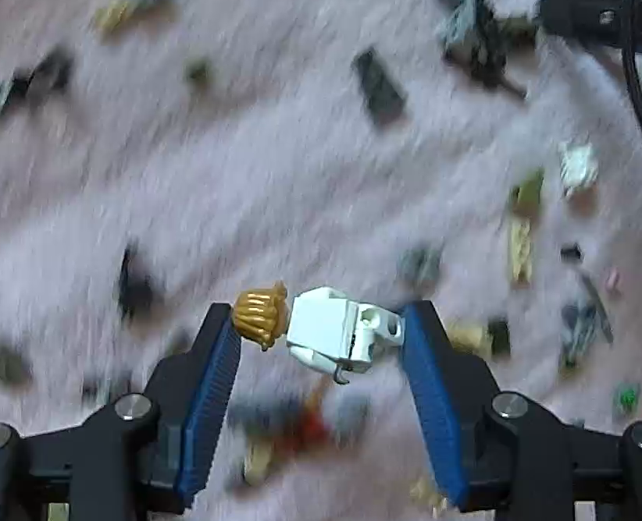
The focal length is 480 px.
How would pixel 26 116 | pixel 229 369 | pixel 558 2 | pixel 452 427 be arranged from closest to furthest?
pixel 452 427 < pixel 229 369 < pixel 26 116 < pixel 558 2

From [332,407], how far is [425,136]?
3.79 inches

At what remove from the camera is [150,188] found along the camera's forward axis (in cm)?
14.0

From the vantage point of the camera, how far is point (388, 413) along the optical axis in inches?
6.39

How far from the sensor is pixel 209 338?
0.104 m

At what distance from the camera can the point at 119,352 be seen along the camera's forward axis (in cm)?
14.4

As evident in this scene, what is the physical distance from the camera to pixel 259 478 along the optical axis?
15.6cm

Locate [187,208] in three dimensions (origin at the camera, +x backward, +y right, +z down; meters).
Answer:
(-0.143, -0.041, -0.015)

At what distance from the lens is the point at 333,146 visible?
5.86 inches

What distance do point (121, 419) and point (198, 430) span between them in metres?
0.014

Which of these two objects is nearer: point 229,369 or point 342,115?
point 229,369

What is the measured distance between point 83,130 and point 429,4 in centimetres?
12.5

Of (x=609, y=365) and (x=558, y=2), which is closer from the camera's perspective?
(x=558, y=2)

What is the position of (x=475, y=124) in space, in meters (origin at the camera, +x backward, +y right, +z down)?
(-0.157, 0.054, -0.047)

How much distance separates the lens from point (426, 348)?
10.1cm

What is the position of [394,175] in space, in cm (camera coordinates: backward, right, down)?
(-15.4, 2.4, -2.8)

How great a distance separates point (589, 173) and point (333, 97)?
10.8 cm

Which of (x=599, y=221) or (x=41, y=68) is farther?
(x=599, y=221)

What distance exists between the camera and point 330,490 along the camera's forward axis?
162 millimetres

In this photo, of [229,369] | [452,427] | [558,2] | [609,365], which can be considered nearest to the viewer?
[452,427]

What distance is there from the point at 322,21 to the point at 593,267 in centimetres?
14.2

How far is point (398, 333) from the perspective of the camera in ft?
0.397

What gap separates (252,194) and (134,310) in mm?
53
